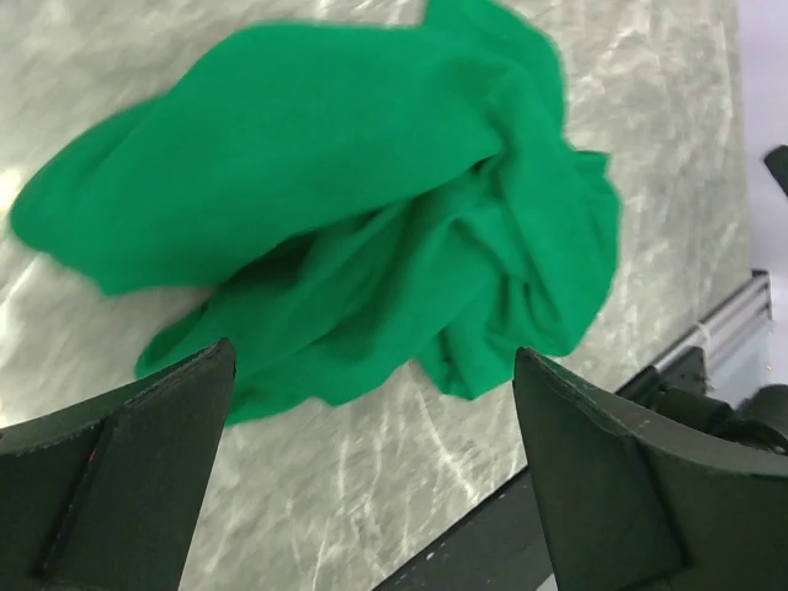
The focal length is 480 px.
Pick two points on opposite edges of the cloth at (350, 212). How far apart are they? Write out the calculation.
True size ~ 32.7 cm
Edges: (51, 254), (604, 178)
Apparent size = sqrt((604 - 51)**2 + (254 - 178)**2) = 558 px
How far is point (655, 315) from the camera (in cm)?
50.0
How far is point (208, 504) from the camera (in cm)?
27.1
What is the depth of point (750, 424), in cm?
40.0
